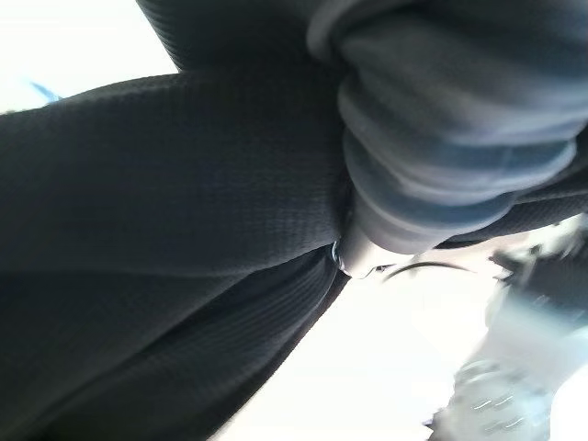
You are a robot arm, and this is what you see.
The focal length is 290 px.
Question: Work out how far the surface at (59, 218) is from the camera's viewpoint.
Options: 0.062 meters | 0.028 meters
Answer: 0.062 meters

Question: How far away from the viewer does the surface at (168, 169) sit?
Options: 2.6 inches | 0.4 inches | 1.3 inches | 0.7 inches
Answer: 2.6 inches

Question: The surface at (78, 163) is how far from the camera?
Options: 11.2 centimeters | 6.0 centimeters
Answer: 6.0 centimeters

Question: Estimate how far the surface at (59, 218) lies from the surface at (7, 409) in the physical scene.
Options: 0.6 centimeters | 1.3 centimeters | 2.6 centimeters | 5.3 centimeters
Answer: 5.3 centimeters

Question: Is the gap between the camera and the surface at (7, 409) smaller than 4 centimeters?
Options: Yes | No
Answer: No

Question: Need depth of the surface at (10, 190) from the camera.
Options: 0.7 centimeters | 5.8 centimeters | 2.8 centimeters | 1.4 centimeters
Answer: 5.8 centimeters

